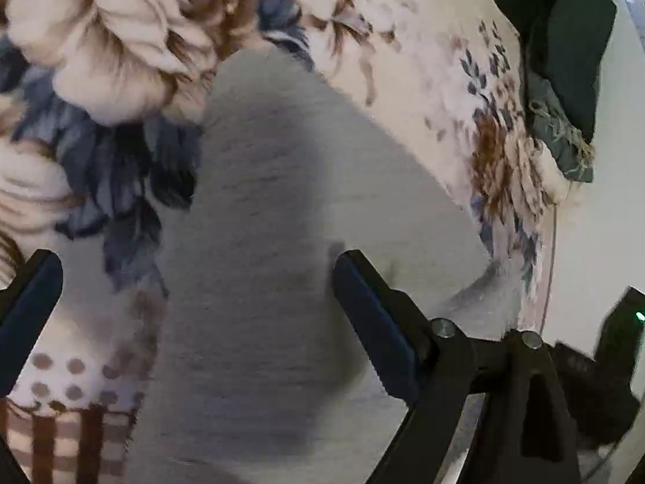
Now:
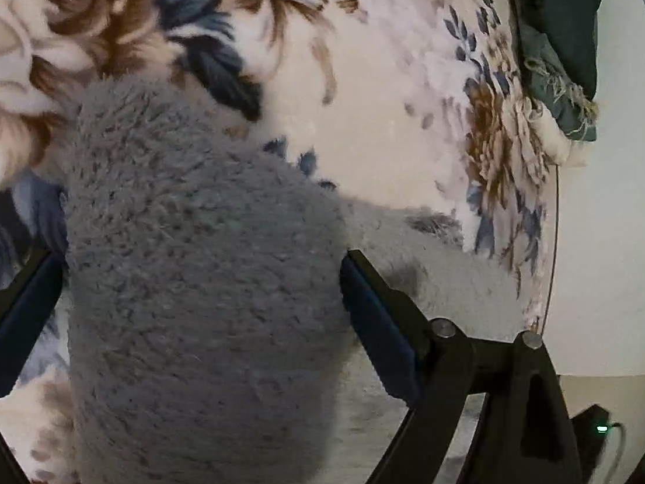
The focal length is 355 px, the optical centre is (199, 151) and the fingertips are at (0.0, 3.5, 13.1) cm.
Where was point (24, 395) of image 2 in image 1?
[114, 302]
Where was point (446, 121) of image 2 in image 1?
[456, 138]
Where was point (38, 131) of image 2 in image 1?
[169, 84]
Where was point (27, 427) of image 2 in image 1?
[109, 338]
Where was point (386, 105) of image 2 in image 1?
[411, 116]
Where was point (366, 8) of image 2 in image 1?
[400, 41]
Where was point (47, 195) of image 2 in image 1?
[170, 132]
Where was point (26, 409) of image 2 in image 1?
[113, 317]
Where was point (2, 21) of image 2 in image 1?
out of view
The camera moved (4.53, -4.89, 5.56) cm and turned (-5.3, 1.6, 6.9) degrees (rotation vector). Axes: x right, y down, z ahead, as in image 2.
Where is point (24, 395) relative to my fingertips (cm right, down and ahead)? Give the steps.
Match in image 1: (114, 302)
Lens distortion: too large to triangulate
Estimated depth ≈ 12.7 cm
Right of the camera ≈ -8.5 cm
Down from the camera ≈ 11.9 cm
From the fingertips = (right, down, depth) − fingertips = (-8.5, 11.9, 12.7) − (0.0, 3.5, 13.1) = (-8.5, 8.4, -0.4) cm
Would the fingertips close on that exact spot? no
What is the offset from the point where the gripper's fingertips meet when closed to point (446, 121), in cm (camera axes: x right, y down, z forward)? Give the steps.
Match in image 1: (456, 138)
Lens distortion: too large to triangulate
Estimated depth ≈ 25.5 cm
Right of the camera ≈ 21.6 cm
Down from the camera ≈ -2.6 cm
From the fingertips = (right, down, depth) − fingertips = (21.6, -2.6, 25.5) − (0.0, 3.5, 13.1) = (21.6, -6.1, 12.4) cm
Would the fingertips close on that exact spot? no
